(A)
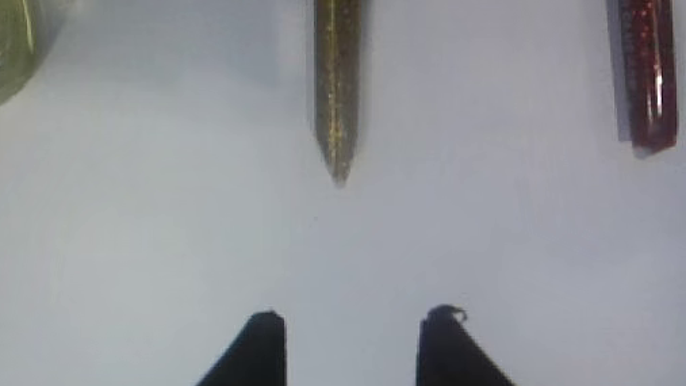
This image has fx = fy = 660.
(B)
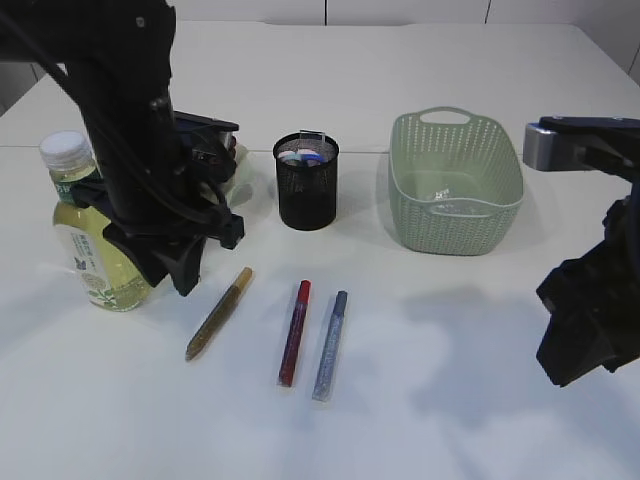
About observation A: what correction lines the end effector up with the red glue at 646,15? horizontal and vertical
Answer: Right: 0.088 m, then up: 0.048 m.
